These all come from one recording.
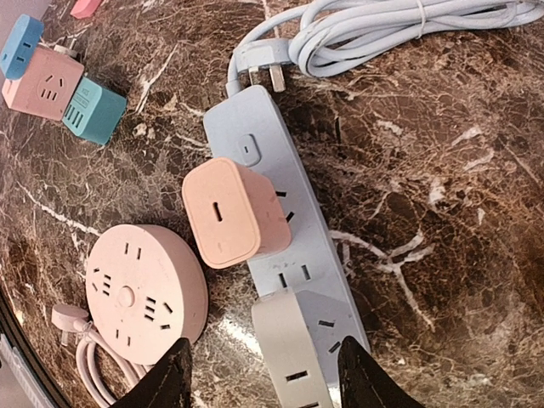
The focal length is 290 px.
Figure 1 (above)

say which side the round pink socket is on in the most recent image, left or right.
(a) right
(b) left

b

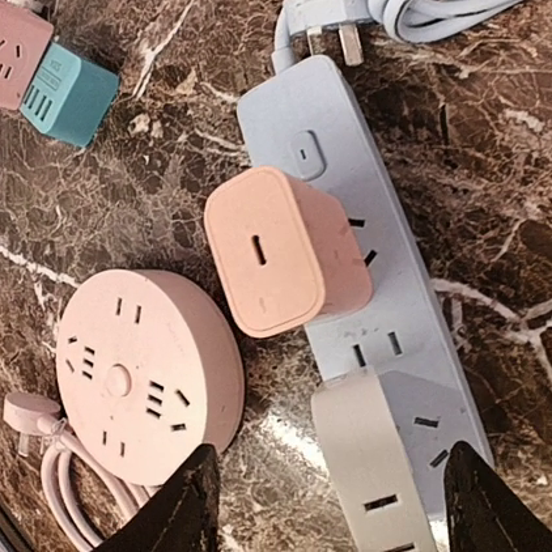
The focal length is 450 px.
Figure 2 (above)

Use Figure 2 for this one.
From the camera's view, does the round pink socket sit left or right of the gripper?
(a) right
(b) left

b

